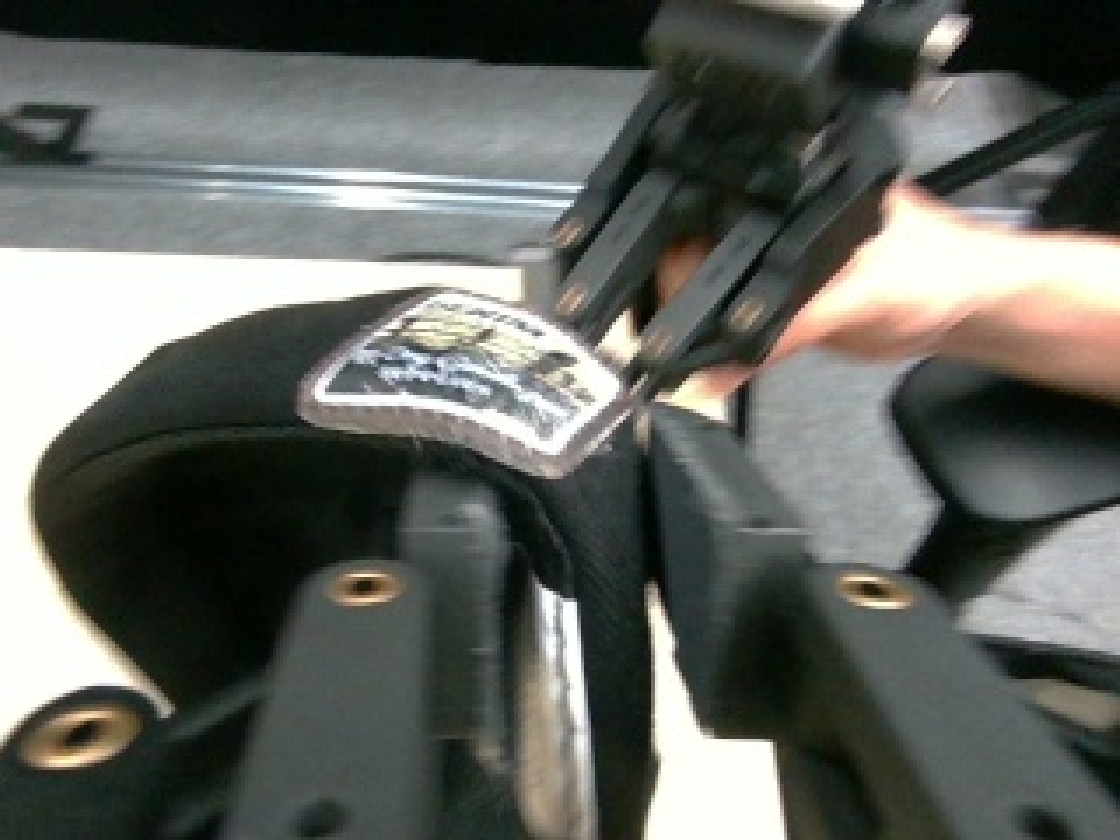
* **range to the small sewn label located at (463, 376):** 9 cm.
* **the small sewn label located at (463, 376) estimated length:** 4 cm.
